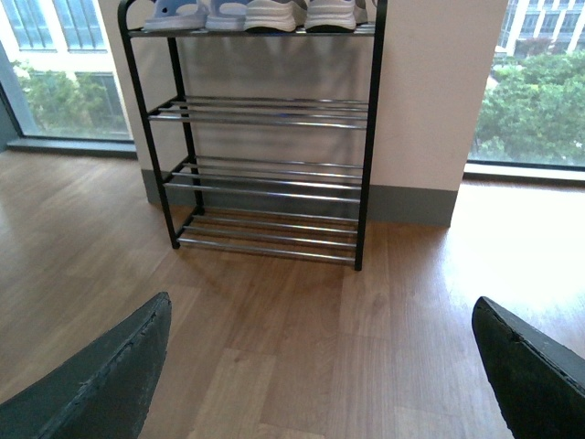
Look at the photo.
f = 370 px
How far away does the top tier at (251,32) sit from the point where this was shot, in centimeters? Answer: Depth: 65.3 cm.
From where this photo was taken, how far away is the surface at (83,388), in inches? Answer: The depth is 2.5 in.
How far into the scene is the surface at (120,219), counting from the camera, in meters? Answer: It's roughly 1.133 m from the lens.
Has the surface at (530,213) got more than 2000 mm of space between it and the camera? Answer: No
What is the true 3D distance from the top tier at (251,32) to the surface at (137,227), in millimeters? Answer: About 691 mm.
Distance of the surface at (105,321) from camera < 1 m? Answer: Yes
